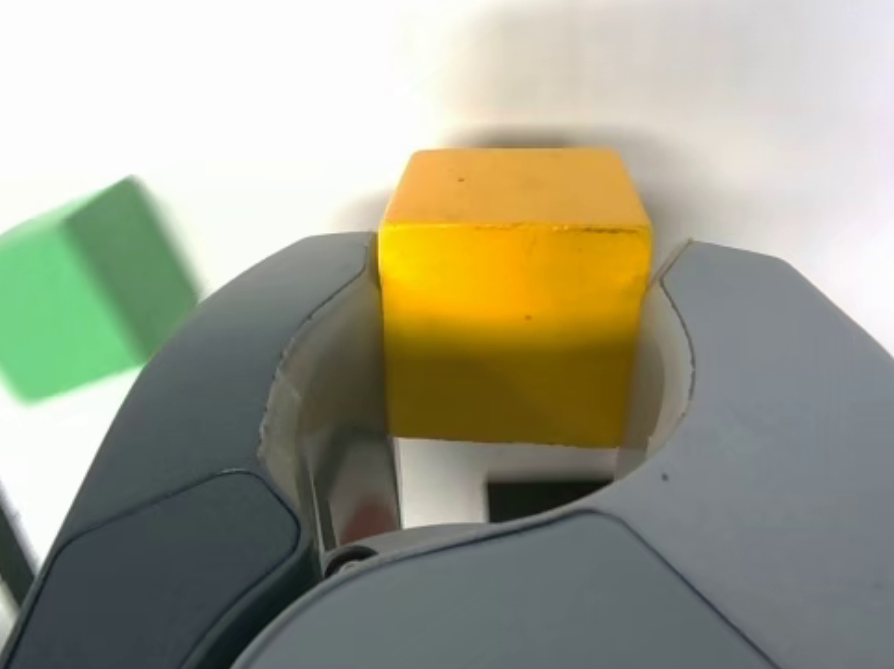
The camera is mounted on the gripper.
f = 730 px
Query: Benchmarked against the green cube at x=76, y=293, is the yellow cube at x=514, y=251 farther or closer from the viewer's standpoint?
Result: Closer.
Query: Find the green cube at x=76, y=293 in the image. Is the yellow cube at x=514, y=251 to the right or left of it?
Result: Right.
Query: Is the width of the yellow cube at x=514, y=251 small enough for fingers that open to 6.6 cm?
Result: Yes.
